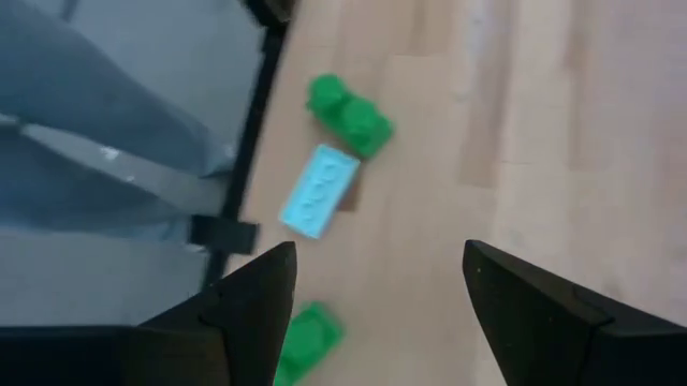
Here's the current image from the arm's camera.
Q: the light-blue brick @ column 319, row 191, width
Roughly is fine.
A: roughly 4 cm
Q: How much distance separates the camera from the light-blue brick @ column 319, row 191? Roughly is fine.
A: Maybe 25 cm.
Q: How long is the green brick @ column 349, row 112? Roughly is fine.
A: 7 cm end to end.
